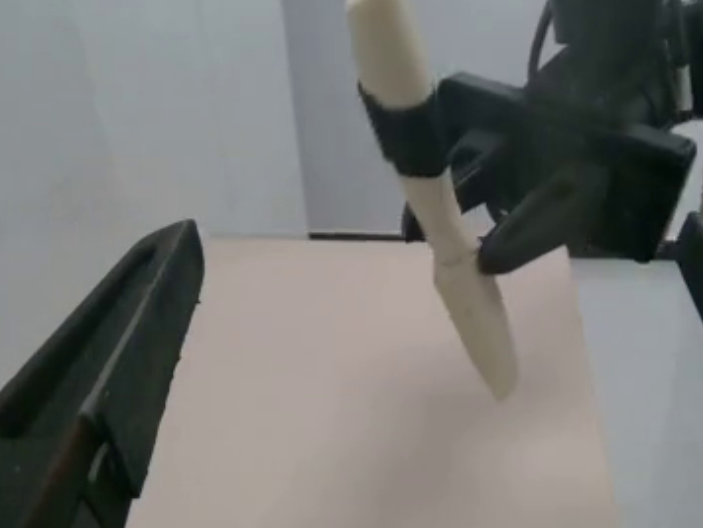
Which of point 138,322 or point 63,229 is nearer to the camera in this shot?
point 138,322

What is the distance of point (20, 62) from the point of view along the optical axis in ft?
2.306

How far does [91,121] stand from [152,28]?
0.201m

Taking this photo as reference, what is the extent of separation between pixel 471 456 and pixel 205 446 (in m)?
0.243

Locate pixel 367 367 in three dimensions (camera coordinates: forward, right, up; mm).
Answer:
(697, 17, -112)

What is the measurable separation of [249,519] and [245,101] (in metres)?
0.920

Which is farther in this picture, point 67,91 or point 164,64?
point 164,64

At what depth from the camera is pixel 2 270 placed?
2.271 ft

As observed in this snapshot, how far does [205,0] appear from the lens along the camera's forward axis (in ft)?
3.602

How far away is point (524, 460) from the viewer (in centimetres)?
55.2

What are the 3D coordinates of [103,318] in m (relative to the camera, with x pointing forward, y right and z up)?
(0.101, -0.038, -0.008)

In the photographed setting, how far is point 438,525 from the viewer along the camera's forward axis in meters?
0.493

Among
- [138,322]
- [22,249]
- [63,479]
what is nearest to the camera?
[63,479]

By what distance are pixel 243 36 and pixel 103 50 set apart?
447 mm

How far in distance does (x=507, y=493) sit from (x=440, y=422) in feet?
0.347

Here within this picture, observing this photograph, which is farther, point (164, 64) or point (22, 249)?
point (164, 64)

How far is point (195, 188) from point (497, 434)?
719 millimetres

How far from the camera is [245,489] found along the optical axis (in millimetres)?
543

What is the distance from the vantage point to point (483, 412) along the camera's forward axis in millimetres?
613

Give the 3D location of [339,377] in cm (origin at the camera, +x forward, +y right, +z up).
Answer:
(68.5, -1.2, -12.1)

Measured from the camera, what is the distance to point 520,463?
0.549 meters

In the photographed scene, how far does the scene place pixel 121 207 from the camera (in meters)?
0.895

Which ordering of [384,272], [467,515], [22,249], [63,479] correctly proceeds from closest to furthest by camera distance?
[63,479] < [467,515] < [22,249] < [384,272]
